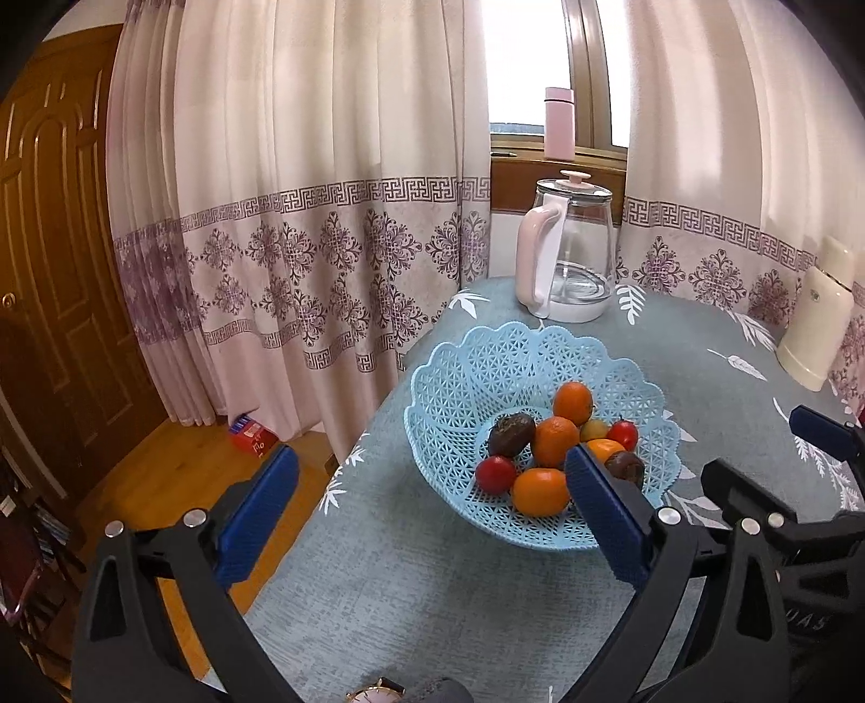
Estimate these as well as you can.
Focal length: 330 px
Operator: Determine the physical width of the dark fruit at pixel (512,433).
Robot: 0.033m
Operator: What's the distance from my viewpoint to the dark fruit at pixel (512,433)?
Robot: 0.233m
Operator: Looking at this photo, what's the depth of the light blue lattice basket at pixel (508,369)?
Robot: 0.311m
